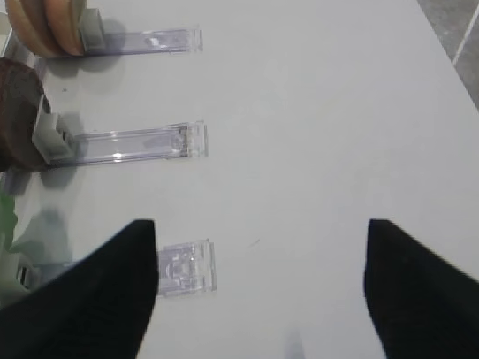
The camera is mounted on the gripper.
If the patties seen at column 11, row 113 moves to the left, does it get farther from the gripper? yep
Does 450mm of forward motion overshoot the patties seen at column 11, row 113, in terms of where the gripper's fingertips end up? yep
